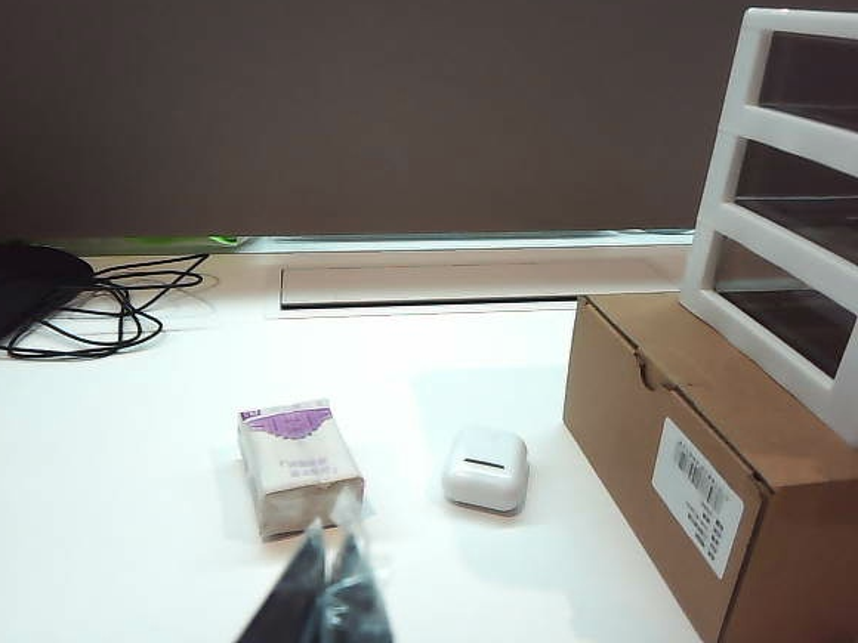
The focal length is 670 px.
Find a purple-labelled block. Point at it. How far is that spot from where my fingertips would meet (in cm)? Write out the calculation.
Where the fingertips would meet: at (331, 559), depth ≈ 9.5 cm
Purple-labelled block: at (299, 467), depth ≈ 33.8 cm
Ahead = object depth − fingertip depth = 33.8 − 9.5 = 24.3 cm
Right of the fingertips ≈ -4.0 cm
Down from the fingertips ≈ 5.2 cm
Straight-line distance = √(ahead² + right² + down²) = √(24.3² + (-4.0)² + 5.2²) = 25.2 cm
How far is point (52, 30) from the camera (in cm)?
59.0
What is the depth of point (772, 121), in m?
0.316
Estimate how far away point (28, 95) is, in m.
0.614
